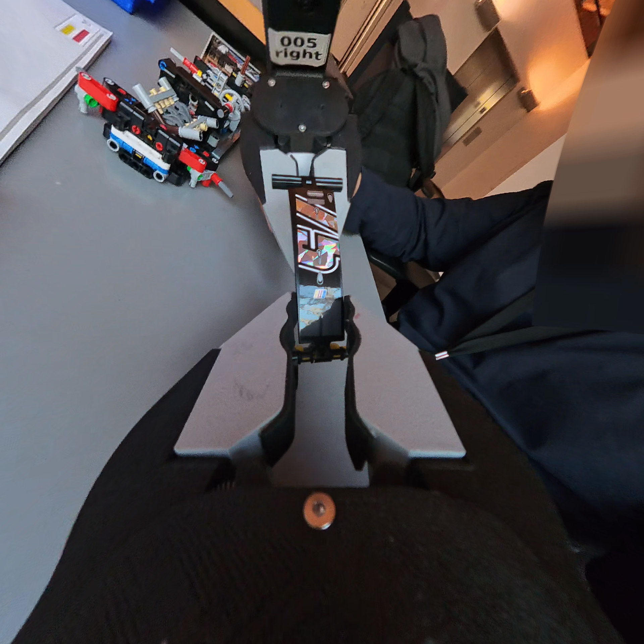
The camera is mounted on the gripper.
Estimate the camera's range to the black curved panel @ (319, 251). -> Maybe 13.7 cm.
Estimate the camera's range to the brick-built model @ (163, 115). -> Maybe 21.5 cm.
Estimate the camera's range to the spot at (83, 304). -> Maybe 13.9 cm.
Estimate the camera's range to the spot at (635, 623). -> Maybe 19.9 cm.
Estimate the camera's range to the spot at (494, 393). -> Maybe 29.8 cm.
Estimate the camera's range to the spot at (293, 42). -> Maybe 17.7 cm.
